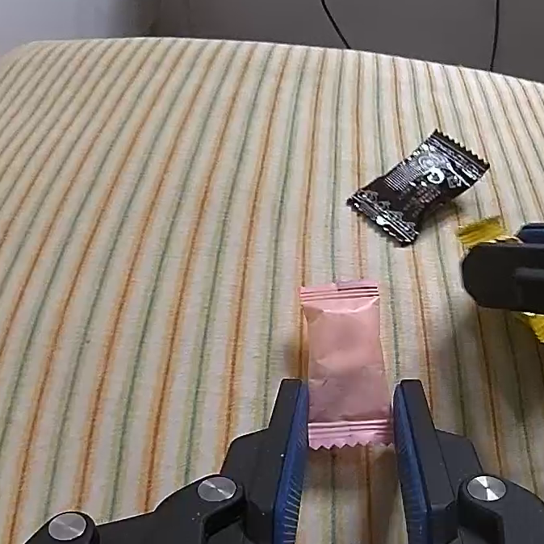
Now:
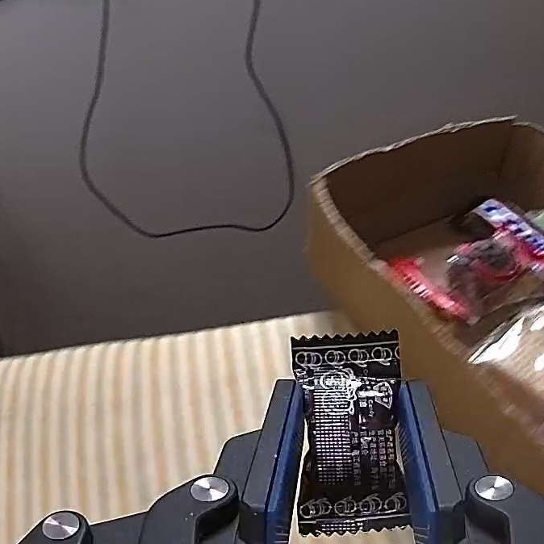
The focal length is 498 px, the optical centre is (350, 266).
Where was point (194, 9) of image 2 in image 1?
out of view
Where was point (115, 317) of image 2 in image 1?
hidden
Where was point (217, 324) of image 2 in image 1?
hidden
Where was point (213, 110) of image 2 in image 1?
out of view
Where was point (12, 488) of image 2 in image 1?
[319, 118]
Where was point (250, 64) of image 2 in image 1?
out of view
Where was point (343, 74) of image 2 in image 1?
out of view
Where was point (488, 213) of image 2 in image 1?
out of view
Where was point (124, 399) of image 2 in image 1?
[438, 87]
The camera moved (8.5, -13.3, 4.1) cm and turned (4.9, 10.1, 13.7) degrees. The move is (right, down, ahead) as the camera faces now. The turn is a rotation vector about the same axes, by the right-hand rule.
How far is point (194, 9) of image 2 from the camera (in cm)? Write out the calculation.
Match in image 1: out of view, so can't triangulate
Estimated depth ≈ 38.7 cm
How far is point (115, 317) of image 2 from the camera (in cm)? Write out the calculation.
Match in image 1: hidden, so can't triangulate
Estimated depth ≈ 59.9 cm
